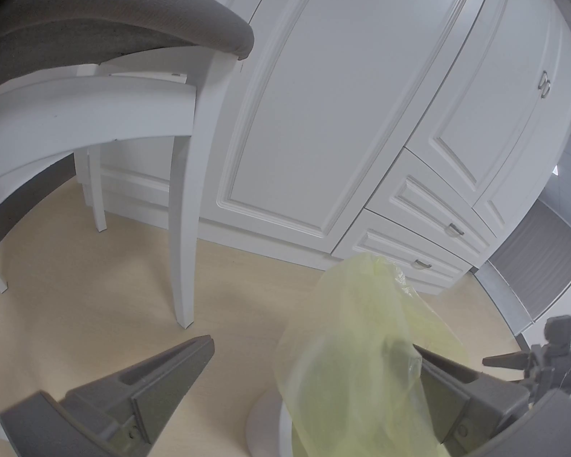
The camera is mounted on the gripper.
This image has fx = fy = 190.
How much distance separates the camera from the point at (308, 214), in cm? The z-distance from the camera to the point at (308, 214) is 48.1 cm.
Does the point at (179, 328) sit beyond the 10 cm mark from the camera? Yes.
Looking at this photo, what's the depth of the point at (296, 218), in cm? From the lens, the point at (296, 218) is about 48.8 cm away.
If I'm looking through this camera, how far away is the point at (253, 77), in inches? Looking through the camera, the point at (253, 77) is about 11.8 in away.
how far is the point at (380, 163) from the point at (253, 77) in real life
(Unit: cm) In the real scene, the point at (253, 77) and the point at (380, 163) are separated by 32.5 cm, point to point.
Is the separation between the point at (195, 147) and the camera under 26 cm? Yes.
